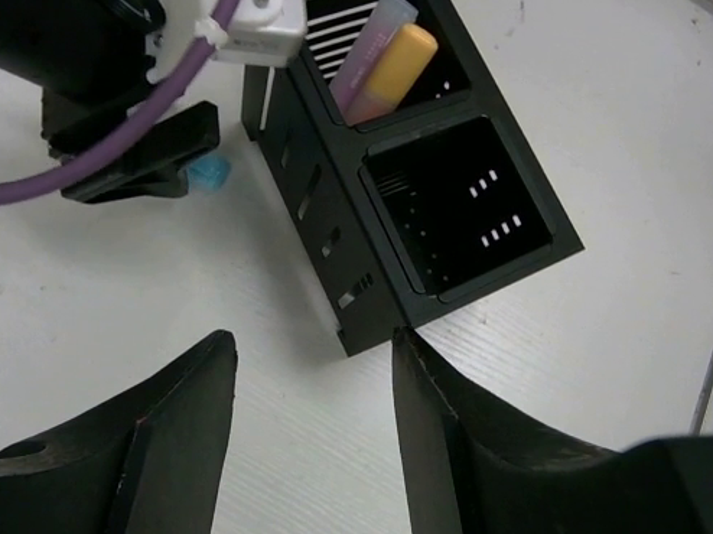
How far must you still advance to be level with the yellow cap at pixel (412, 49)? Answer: I'd say 20.4 cm.
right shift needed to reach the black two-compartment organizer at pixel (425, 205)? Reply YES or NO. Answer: YES
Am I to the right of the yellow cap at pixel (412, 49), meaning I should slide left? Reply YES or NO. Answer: NO
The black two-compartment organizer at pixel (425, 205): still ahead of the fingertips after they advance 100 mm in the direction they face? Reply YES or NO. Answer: YES
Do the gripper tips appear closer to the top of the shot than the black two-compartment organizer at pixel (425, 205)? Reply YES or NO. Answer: NO.
